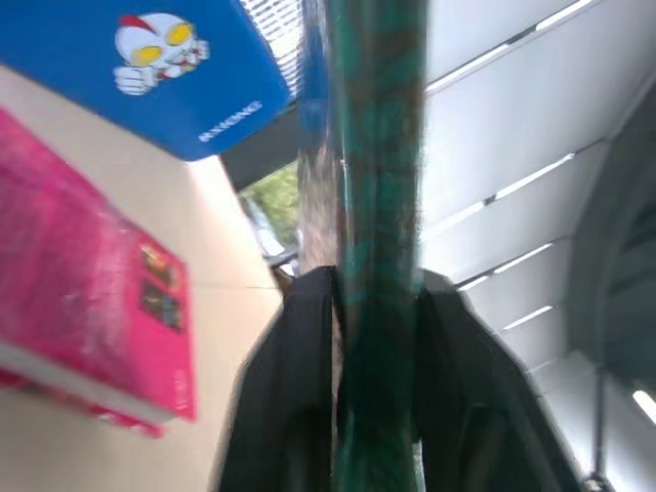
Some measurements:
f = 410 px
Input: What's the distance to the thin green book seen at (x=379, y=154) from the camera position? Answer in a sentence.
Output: That's 0.064 meters.
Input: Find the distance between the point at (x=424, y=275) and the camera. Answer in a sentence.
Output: Its depth is about 0.082 meters.
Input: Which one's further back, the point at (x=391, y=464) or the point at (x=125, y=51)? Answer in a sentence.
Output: The point at (x=125, y=51) lies farther out.
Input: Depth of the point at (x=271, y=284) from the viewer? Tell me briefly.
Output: Somewhere near 0.664 meters.
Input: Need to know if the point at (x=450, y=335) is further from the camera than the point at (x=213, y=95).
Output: No.
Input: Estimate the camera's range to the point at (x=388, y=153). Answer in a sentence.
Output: The depth is 0.064 meters.
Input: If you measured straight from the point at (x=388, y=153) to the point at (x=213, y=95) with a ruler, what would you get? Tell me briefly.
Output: About 0.389 meters apart.
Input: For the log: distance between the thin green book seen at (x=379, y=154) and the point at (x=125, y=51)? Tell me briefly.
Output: Best guess: 0.335 meters.
